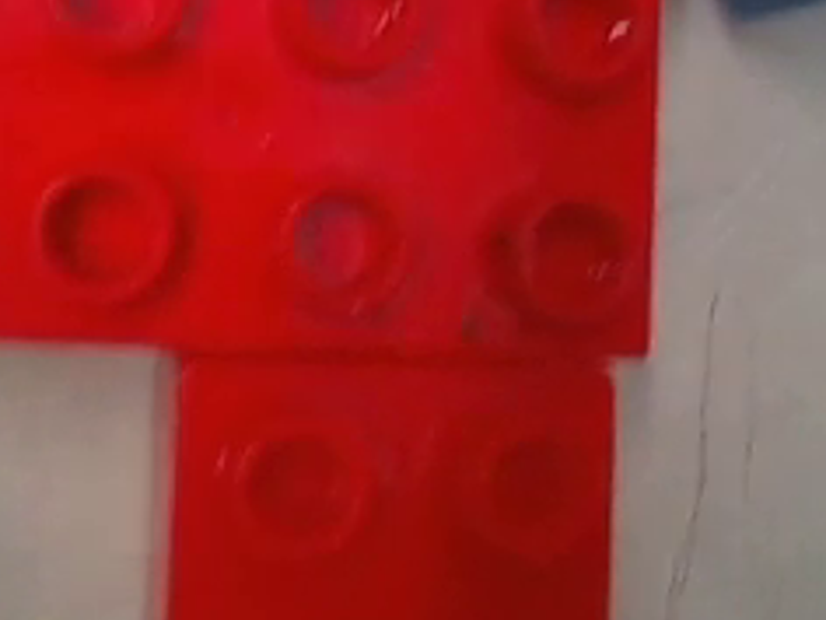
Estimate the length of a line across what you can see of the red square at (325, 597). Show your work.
Physical size ≈ 3.1 cm
Edges: (163, 595), (611, 602)
Apparent size = √((611 − 163)² + (602 − 595)²) = 448 px
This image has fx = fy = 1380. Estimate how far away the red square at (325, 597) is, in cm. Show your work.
Depth = focal length × physical size / apparent size = 1380 × 3.1 / 448 = 9.5 cm
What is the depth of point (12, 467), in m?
0.107
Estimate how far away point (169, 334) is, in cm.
9.1
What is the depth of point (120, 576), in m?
0.108
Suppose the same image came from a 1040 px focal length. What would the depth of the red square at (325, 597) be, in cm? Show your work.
Depth = focal length × physical size / apparent size = 1040 × 3.1 / 448 = 7.2 cm
